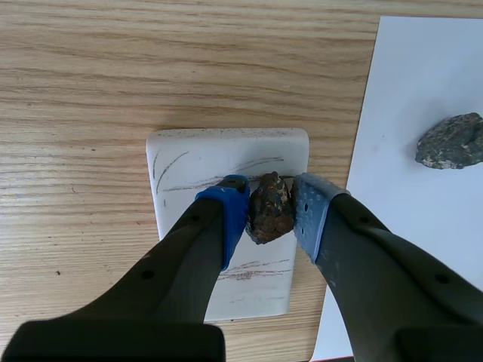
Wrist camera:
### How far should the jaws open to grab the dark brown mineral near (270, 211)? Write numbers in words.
Two centimetres

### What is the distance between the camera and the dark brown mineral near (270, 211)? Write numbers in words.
Thirteen centimetres

